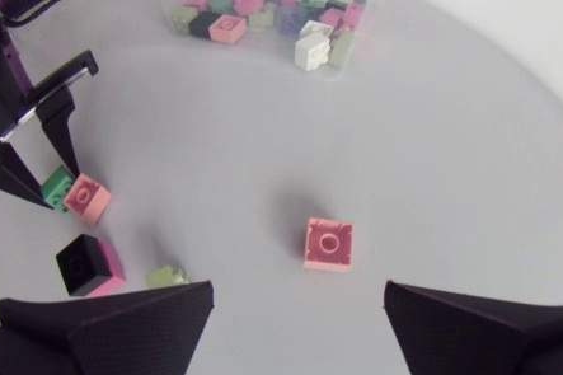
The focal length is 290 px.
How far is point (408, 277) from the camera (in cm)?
21.2
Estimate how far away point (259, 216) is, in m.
0.219
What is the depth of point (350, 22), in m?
0.210
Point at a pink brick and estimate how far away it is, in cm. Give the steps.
Location: (329, 237)
Edges: (305, 242), (350, 246)
Apparent size = √((350 − 305)² + (246 − 242)²) = 45 px
True size ≈ 3.1 cm
Distance = focal length × true size / apparent size = 290 × 3.1 / 45 = 20.0 cm
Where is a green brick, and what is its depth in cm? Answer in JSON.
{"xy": [55, 188], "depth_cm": 17.8}
